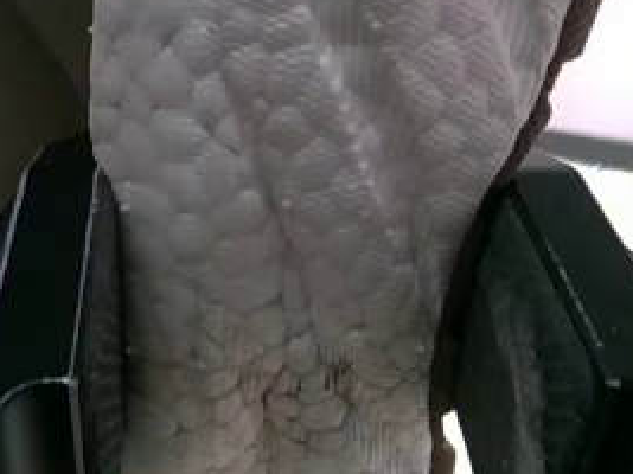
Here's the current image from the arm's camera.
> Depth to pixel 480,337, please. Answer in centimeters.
8.4 centimeters.
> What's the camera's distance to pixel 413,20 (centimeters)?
6.8 centimeters.
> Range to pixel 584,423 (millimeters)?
69 millimeters.
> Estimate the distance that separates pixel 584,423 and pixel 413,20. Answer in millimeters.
31 millimeters.
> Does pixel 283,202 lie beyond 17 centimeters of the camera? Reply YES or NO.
NO.
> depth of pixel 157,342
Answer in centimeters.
8.2 centimeters.
